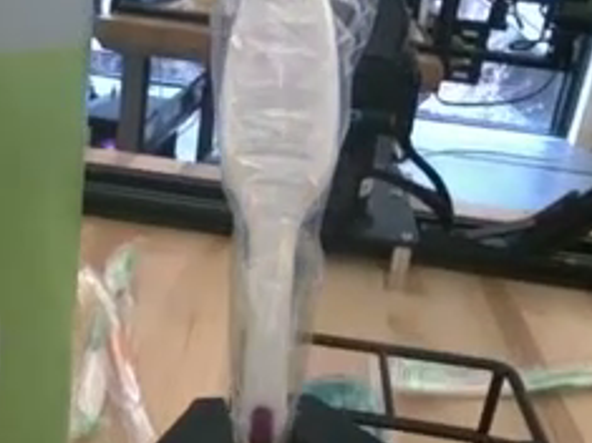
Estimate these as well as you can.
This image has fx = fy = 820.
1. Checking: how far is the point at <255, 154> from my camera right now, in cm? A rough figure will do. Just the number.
10
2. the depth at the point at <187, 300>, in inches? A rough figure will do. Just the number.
19
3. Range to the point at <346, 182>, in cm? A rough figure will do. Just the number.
60
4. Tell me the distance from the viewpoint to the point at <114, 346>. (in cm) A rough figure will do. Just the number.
40
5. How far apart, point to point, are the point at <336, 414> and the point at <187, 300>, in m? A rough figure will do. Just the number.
0.39
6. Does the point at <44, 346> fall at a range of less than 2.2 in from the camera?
No.
